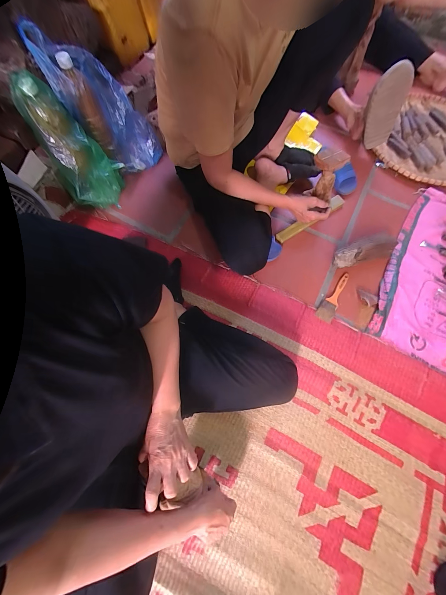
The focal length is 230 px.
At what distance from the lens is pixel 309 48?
491 mm

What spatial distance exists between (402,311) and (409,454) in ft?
1.22

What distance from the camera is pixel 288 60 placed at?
516mm

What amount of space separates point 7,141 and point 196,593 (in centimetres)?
119.3

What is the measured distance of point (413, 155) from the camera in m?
0.87

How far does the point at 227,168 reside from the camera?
0.62 m

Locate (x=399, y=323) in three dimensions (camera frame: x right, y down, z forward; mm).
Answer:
(511, 76, 666)

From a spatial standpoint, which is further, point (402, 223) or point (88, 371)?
point (402, 223)

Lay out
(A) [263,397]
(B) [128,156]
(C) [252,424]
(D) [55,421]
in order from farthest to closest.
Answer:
(B) [128,156]
(C) [252,424]
(A) [263,397]
(D) [55,421]

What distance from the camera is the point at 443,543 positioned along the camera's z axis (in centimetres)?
51.8

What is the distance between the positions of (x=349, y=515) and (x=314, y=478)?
10.3cm

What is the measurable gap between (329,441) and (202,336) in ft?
1.39

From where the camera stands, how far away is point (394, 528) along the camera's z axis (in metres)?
0.52

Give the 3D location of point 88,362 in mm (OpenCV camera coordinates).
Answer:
(-121, 58, 206)

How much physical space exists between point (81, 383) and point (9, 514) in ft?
0.36

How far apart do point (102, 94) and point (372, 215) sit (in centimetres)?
91.4

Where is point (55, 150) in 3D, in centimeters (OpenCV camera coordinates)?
(-40.4, -35.4, 55.4)

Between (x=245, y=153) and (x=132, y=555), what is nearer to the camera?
(x=132, y=555)

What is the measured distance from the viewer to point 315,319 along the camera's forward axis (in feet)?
2.24

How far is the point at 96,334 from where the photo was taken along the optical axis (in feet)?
0.67

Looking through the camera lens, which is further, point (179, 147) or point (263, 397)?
point (179, 147)

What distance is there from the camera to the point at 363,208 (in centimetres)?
81.8

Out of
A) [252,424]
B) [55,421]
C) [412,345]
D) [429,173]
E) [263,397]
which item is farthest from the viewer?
[429,173]
